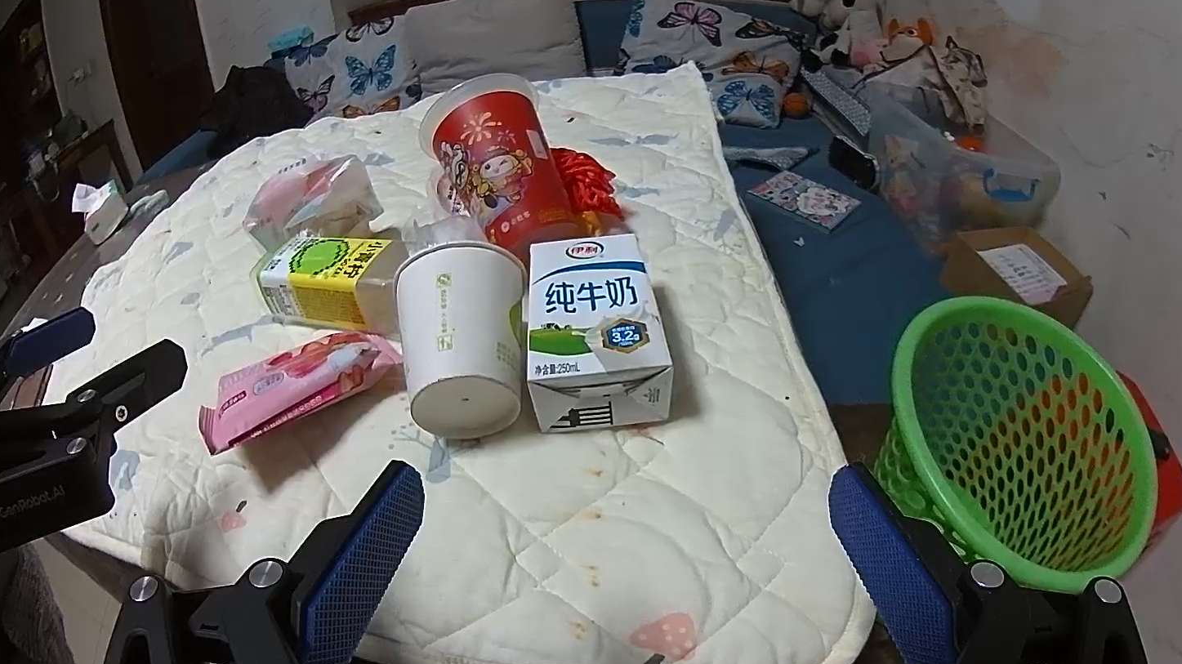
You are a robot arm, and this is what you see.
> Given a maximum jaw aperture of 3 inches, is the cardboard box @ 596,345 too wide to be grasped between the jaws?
Nope
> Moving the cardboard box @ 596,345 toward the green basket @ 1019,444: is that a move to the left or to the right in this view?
Right
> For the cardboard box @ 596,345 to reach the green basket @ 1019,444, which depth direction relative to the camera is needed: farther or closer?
Farther
